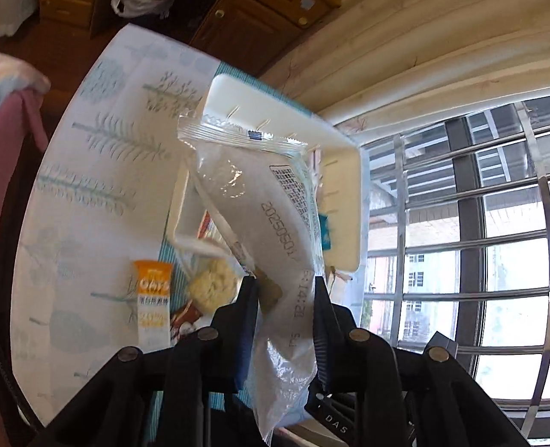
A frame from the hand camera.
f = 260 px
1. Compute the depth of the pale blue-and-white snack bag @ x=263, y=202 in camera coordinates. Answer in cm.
10.6
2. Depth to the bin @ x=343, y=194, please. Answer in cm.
50.8
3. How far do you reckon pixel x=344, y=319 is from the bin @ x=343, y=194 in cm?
44.3
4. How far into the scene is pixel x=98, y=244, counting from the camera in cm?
29.3
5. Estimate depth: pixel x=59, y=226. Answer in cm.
26.1
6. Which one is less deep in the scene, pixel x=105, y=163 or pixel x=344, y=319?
pixel x=344, y=319
